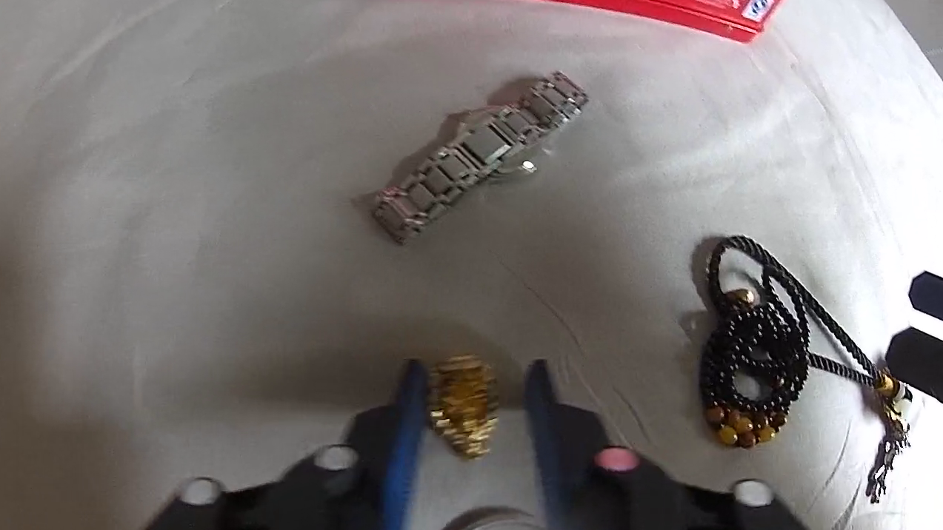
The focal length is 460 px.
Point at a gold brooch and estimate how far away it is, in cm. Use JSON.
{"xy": [464, 402], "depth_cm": 12.1}
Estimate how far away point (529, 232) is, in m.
0.148
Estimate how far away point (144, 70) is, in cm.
15.2
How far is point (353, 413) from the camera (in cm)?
11.9
